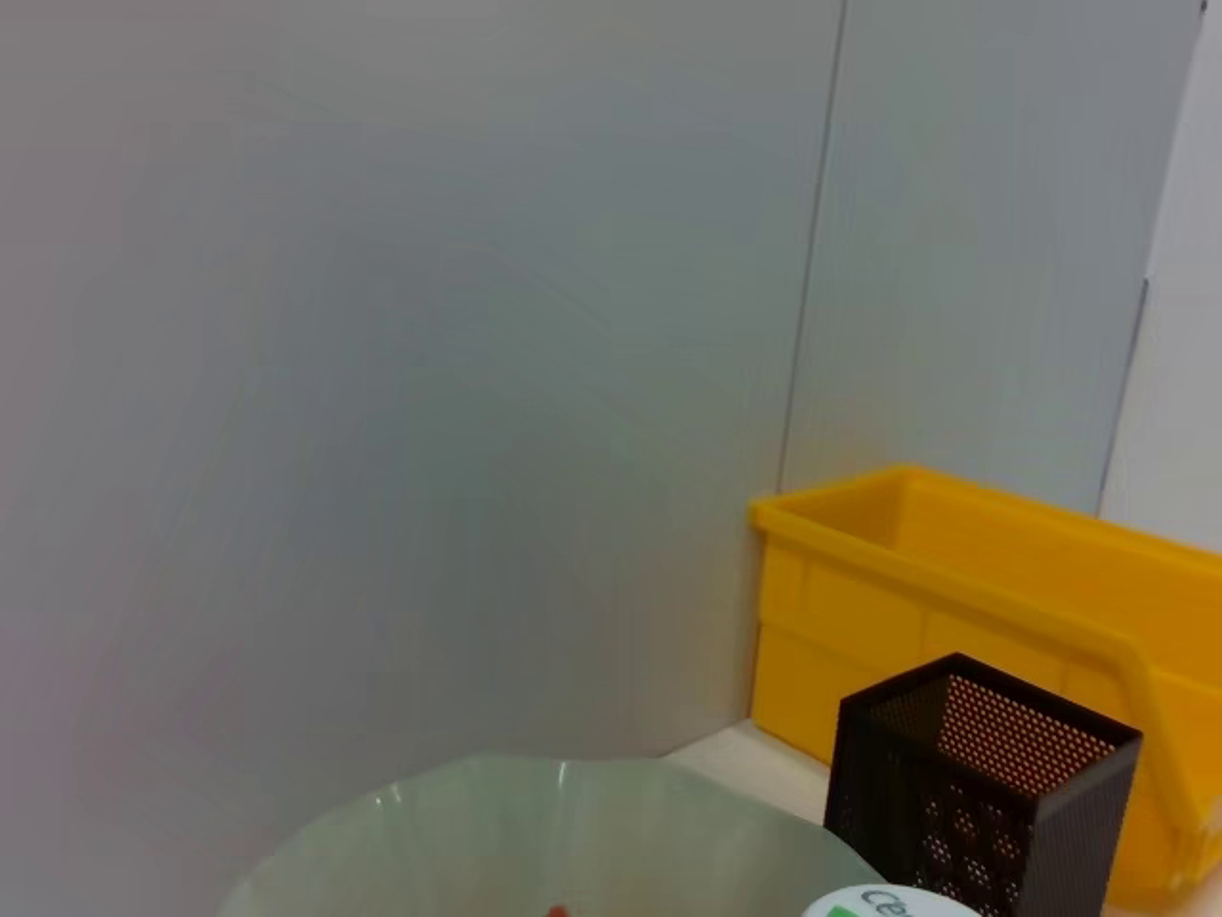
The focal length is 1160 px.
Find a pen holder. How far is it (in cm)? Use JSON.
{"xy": [984, 805], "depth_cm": 35.0}
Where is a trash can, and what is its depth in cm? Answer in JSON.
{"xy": [955, 595], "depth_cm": 48.3}
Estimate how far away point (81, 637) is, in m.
0.335
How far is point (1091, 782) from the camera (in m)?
0.361
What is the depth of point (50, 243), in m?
0.300
